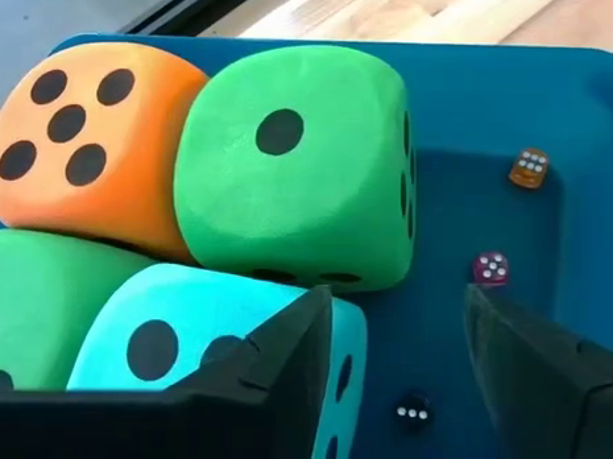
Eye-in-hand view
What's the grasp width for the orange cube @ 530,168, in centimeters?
1.4 cm
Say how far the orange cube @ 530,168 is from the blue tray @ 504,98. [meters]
0.037 m
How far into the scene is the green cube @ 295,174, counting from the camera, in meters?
0.137 m
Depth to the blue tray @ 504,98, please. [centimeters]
17.4 cm
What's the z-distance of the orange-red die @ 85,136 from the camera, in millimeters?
158 mm
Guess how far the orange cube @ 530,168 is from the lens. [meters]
0.194 m
